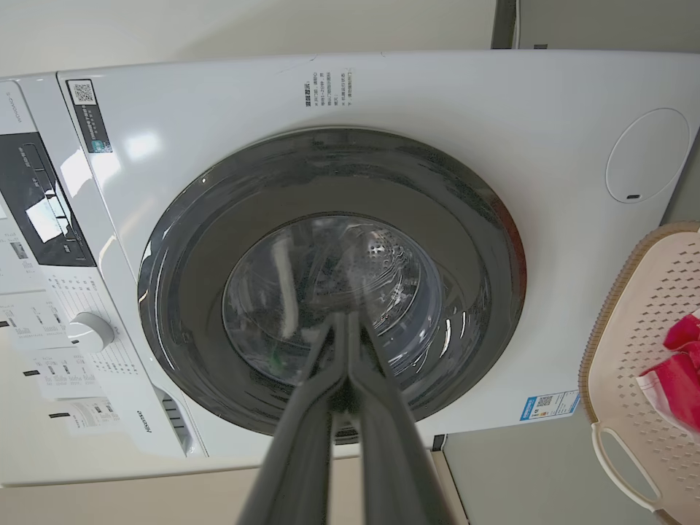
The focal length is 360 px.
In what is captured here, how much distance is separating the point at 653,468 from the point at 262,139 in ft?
2.035

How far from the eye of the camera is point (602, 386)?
0.507 meters

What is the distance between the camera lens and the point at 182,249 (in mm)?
431

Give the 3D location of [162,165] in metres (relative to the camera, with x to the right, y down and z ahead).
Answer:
(-0.216, -0.112, 0.420)

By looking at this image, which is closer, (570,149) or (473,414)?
(570,149)

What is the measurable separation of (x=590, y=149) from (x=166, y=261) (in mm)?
557

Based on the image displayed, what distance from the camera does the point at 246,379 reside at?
56.2 centimetres

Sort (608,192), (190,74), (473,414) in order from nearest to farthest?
(190,74)
(608,192)
(473,414)

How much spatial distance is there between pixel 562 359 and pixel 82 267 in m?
0.797

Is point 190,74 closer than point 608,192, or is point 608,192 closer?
point 190,74

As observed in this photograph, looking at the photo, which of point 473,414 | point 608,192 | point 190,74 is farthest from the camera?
point 473,414

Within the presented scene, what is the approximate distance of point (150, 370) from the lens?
0.577 meters

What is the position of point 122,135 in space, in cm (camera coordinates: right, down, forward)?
(-25.5, -14.3, 40.8)

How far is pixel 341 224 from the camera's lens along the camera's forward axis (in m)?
0.506

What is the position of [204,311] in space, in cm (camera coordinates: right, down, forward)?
(-20.0, 6.8, 48.7)

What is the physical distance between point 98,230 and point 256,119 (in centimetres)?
25.7

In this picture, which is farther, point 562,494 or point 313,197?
point 562,494

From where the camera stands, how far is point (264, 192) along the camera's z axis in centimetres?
41.1

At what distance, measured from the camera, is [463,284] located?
51.0cm

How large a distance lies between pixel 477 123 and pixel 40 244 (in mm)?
592

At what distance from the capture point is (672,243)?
39.3 cm

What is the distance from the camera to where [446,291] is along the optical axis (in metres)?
0.523

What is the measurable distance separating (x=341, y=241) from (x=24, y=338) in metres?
0.584
